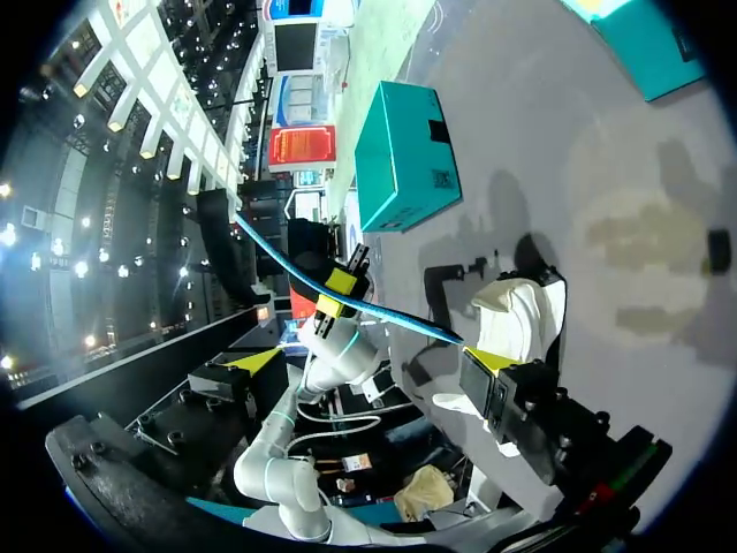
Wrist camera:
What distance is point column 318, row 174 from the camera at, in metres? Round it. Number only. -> 7.3
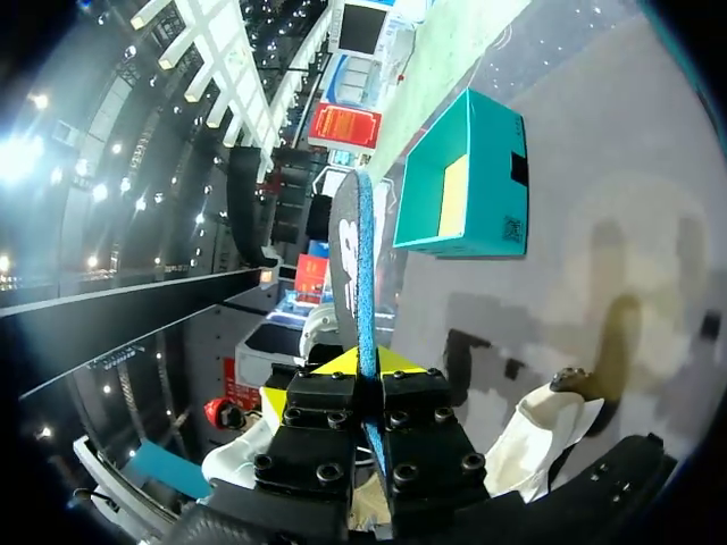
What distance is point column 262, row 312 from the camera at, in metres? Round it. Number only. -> 7.1
